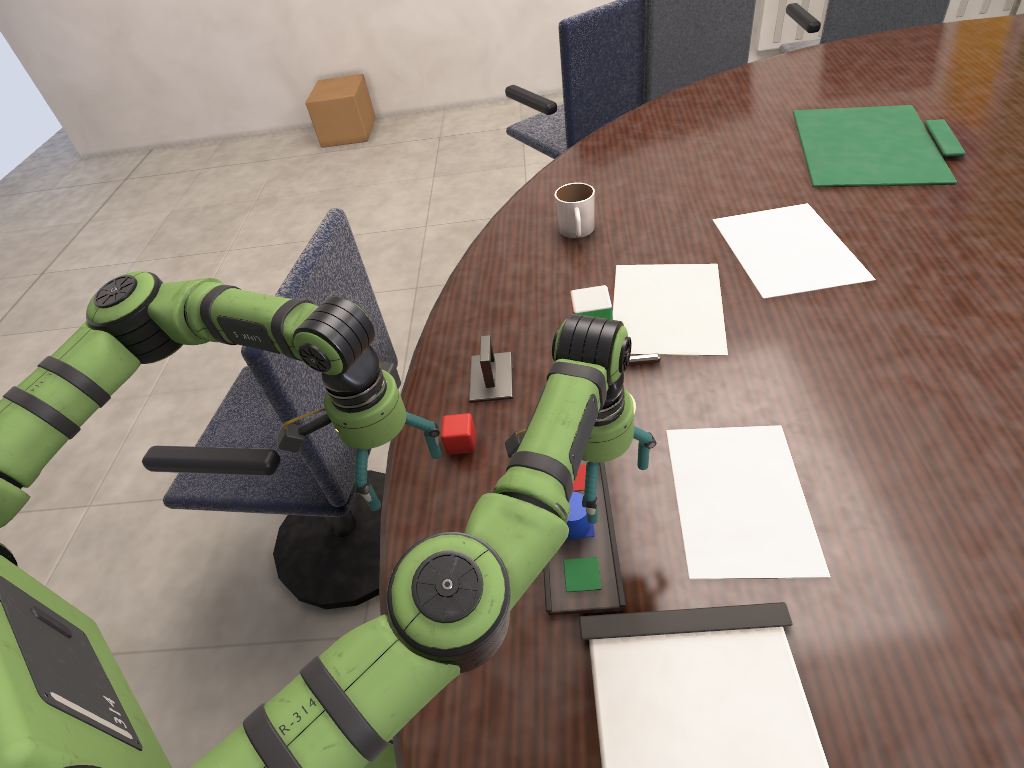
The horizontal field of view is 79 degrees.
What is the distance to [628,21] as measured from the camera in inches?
80.01

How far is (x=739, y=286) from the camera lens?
1244 mm

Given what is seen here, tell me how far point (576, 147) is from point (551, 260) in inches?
21.78

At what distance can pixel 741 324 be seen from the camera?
116.6 cm

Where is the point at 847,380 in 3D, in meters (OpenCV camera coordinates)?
(0.562, -0.006, 1.038)

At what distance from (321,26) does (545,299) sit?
10.788 ft

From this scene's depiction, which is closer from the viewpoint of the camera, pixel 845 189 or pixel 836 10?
pixel 845 189

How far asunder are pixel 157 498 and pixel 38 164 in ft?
11.753

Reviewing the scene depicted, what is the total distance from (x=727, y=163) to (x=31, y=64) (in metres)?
4.353

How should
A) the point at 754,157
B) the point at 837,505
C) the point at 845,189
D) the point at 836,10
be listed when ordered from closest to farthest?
1. the point at 837,505
2. the point at 845,189
3. the point at 754,157
4. the point at 836,10

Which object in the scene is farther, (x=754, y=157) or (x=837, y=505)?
(x=754, y=157)

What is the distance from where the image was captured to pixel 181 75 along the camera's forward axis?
12.626 ft

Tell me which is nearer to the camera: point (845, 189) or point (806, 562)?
point (806, 562)

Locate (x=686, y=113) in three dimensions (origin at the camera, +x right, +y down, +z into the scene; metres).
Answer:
(0.514, -0.796, 1.825)

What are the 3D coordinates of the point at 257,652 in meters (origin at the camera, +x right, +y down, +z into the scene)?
(-0.662, 0.698, 1.613)

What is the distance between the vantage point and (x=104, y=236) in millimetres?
3370

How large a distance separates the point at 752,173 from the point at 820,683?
121.9 cm

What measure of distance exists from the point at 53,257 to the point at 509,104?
8.944 ft

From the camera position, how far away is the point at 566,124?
2.142 m

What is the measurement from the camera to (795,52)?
2.039m

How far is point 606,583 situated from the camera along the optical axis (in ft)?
2.732

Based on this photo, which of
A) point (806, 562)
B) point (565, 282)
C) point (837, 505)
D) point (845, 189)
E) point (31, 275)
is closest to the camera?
point (806, 562)

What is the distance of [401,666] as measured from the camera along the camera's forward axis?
42.4cm
